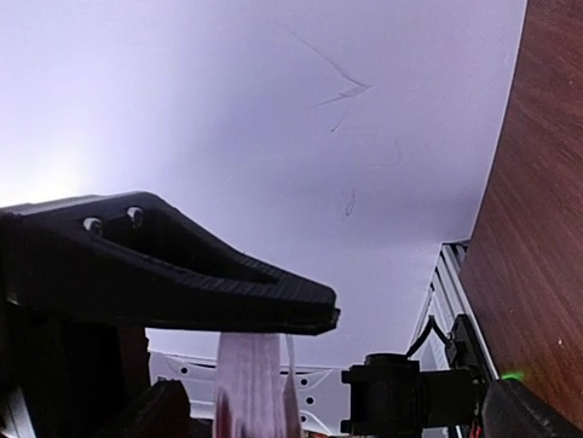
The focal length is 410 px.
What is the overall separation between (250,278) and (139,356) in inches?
2.65

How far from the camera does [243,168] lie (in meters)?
0.494

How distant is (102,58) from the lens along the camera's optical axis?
1.381 feet

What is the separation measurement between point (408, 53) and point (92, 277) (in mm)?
409

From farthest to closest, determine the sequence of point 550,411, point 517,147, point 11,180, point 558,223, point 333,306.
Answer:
point 11,180 > point 517,147 > point 558,223 > point 333,306 > point 550,411

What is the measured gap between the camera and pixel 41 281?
8.1 cm

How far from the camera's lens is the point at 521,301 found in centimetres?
32.5

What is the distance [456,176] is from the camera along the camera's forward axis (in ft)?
1.597

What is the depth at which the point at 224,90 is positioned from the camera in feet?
1.446

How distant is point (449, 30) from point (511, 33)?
2.86 inches

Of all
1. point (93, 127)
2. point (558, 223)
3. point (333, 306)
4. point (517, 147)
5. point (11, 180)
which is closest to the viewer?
point (333, 306)

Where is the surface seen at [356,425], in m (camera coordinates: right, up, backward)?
(0.055, -0.189, -0.339)

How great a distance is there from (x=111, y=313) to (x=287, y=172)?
419mm

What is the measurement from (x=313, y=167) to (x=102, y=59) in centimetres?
28.7

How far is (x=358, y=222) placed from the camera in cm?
53.1

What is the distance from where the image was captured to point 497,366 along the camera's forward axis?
358mm

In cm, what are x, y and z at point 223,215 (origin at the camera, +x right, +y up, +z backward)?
(-8.9, 0.4, -53.4)

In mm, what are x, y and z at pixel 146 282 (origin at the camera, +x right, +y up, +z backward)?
(-32, -14, -86)

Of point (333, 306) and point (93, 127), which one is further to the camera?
point (93, 127)

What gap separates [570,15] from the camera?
0.240 m

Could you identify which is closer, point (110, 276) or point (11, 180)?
point (110, 276)

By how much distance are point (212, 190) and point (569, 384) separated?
43.9 cm

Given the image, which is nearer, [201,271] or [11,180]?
[201,271]
